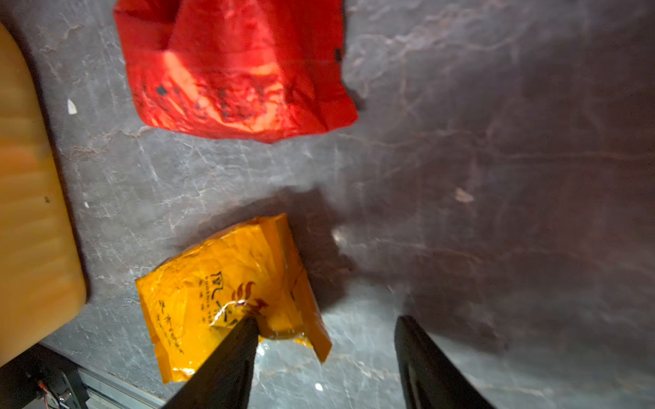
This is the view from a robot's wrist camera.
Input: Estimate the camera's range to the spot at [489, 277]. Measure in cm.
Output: Around 8.6 cm.
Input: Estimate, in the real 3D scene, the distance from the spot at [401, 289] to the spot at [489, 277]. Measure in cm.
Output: The distance is about 3.2 cm.
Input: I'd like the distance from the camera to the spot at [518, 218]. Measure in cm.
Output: The depth is 7.8 cm.
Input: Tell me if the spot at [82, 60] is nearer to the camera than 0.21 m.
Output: Yes
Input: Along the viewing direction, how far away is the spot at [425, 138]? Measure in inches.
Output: Depth: 3.1 in.
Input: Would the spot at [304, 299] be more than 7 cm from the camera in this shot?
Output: Yes
